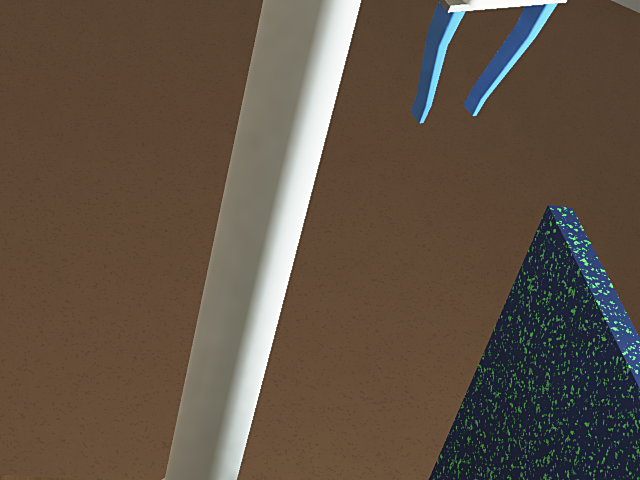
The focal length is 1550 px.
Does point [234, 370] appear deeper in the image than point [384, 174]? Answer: No.
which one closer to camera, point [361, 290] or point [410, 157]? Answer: Point [361, 290].
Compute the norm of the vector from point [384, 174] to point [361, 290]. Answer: ~0.4 m.
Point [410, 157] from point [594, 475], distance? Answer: ~2.0 m.
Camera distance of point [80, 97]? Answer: ~2.8 m.
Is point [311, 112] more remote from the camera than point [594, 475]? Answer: No.
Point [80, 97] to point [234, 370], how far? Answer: ~2.0 m.
